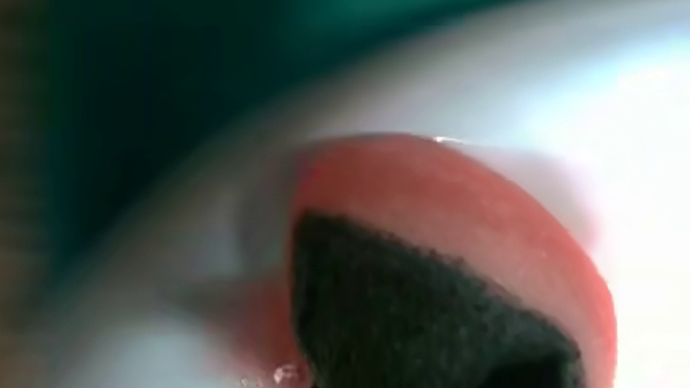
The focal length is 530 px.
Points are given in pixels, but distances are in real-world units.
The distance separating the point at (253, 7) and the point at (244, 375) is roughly 2.7 inches.
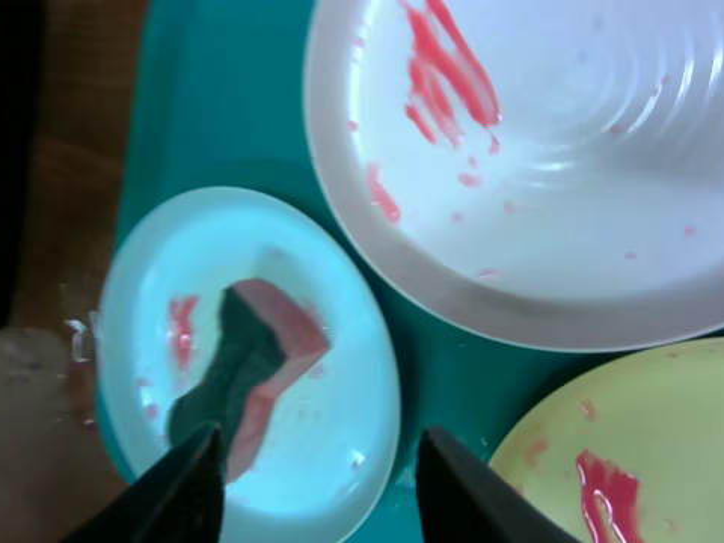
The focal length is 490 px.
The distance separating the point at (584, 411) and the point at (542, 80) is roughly 4.8 inches.
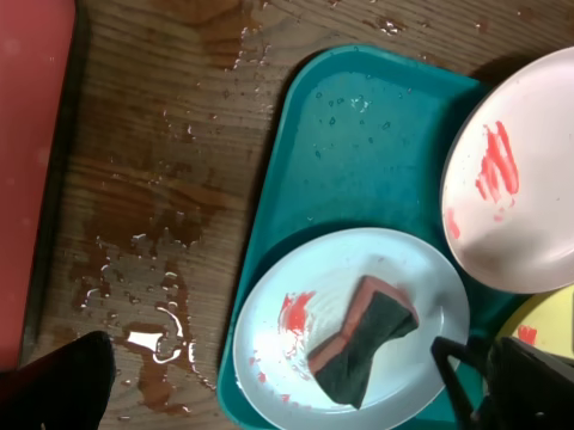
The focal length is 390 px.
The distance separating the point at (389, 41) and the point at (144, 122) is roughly 6.8 inches.
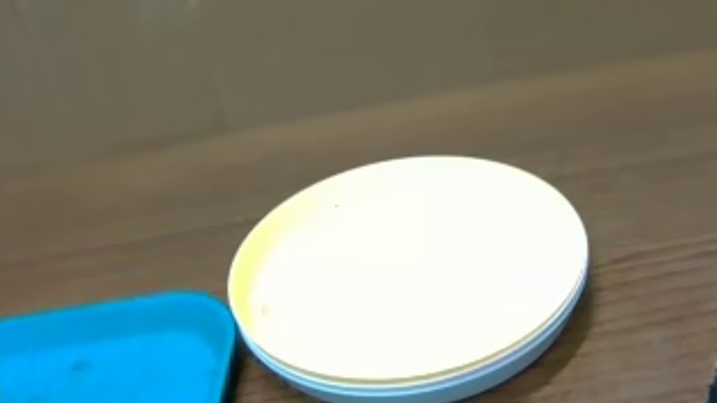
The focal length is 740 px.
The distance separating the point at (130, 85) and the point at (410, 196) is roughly 12.1 inches.
